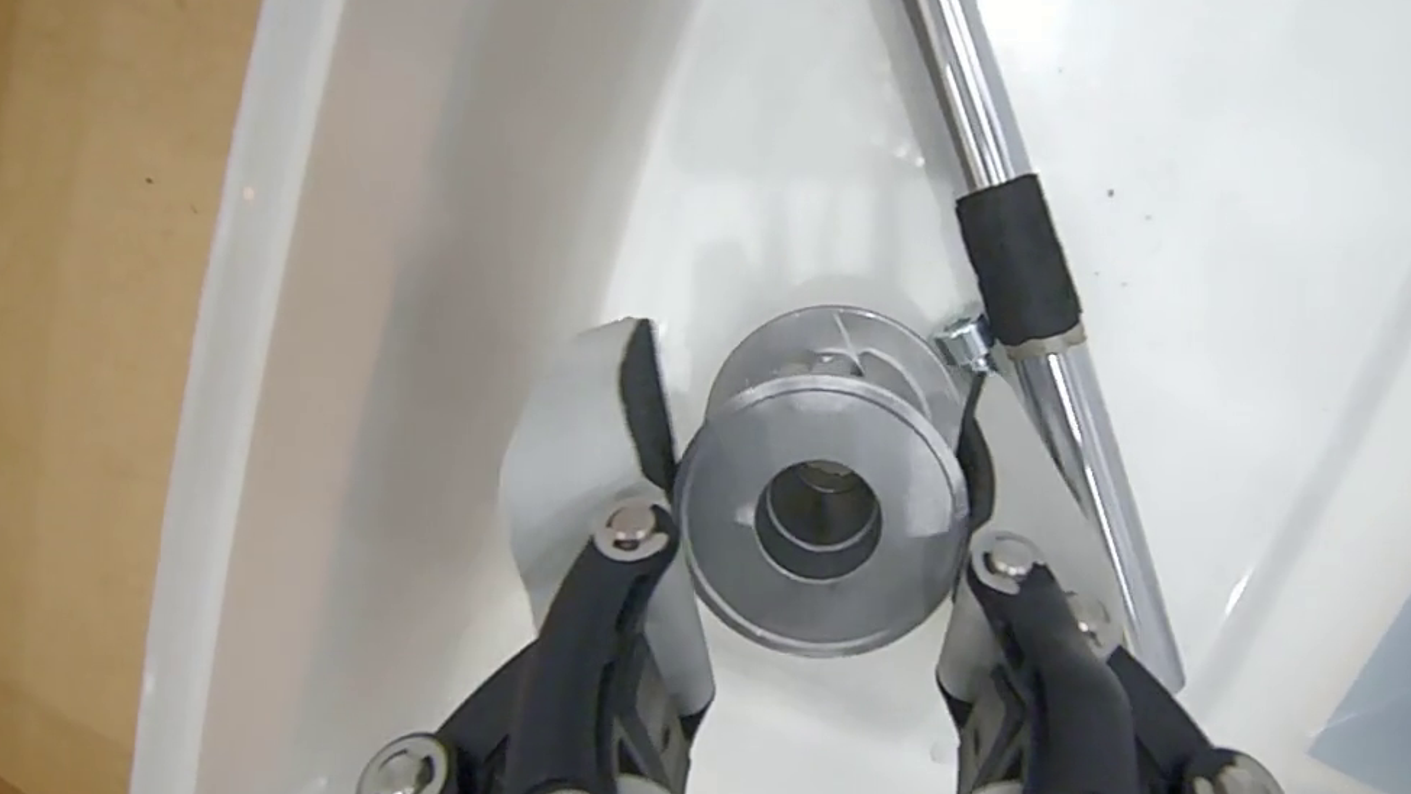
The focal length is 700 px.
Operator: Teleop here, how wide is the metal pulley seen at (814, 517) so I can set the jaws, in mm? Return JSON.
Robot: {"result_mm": 44}
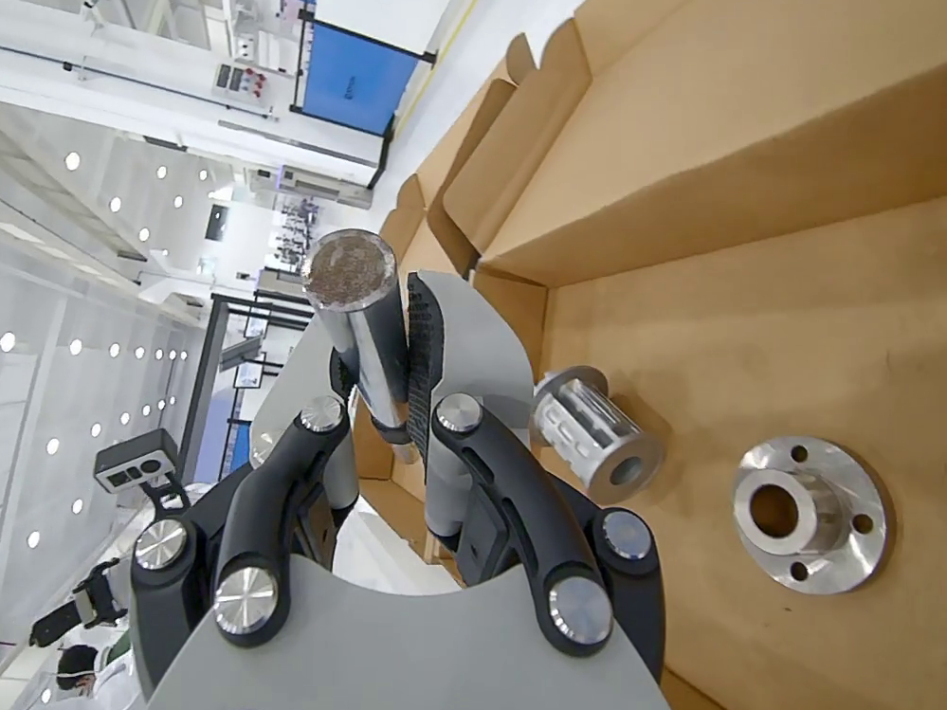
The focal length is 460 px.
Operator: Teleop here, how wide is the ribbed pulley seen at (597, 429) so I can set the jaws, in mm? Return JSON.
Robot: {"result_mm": 40}
